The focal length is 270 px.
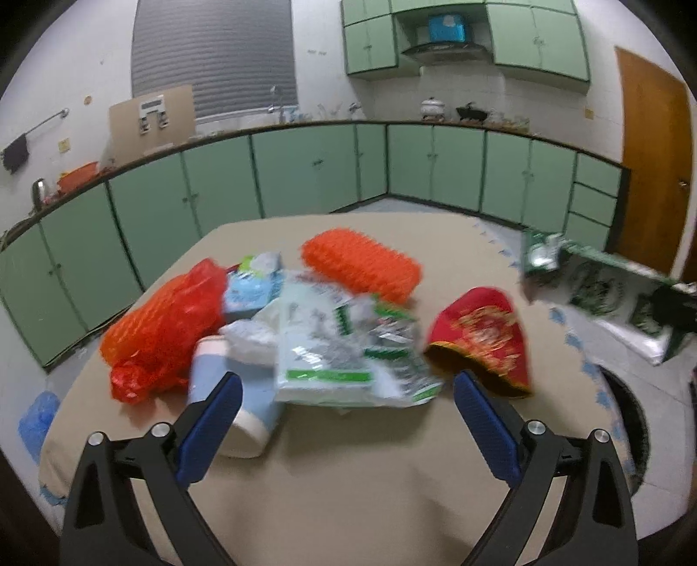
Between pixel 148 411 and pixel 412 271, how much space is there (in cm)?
27.8

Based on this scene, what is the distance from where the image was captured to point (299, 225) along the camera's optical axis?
49.0cm

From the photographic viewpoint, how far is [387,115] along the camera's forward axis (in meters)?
2.462

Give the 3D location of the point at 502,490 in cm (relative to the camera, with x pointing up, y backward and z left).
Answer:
(-12.1, -11.2, -9.6)

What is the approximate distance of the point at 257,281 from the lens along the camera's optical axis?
0.275 meters

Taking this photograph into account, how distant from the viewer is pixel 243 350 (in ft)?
0.540

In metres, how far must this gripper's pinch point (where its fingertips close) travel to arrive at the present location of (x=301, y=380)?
0.029

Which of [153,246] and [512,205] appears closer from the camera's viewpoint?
[153,246]

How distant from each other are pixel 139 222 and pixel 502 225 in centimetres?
244.5

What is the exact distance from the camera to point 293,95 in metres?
1.821

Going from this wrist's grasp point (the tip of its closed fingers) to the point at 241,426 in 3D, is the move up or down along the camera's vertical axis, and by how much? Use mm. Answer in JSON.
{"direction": "down", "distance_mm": 36}

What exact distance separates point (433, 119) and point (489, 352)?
2493 mm

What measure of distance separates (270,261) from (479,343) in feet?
0.791

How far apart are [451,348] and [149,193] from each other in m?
1.492

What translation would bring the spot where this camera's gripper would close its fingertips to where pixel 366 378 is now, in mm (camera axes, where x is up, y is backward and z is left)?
(-13, -21, -10)

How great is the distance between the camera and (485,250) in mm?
360

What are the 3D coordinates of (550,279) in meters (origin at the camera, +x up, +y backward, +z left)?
(0.010, -0.125, -0.119)

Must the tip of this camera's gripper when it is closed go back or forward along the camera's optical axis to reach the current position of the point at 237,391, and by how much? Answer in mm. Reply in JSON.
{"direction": "back", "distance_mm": 29}

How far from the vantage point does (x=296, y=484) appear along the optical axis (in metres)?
0.132

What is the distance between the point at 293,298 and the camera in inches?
7.76

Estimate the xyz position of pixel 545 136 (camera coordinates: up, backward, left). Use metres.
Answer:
(1.386, -1.512, -1.699)

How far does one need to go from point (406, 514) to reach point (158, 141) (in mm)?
1798

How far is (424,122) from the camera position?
1.834 meters

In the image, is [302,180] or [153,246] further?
[302,180]

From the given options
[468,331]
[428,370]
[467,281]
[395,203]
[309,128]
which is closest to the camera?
[428,370]

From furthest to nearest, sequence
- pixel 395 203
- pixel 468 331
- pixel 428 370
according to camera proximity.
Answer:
1. pixel 395 203
2. pixel 468 331
3. pixel 428 370

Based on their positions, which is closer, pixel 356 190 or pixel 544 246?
pixel 544 246
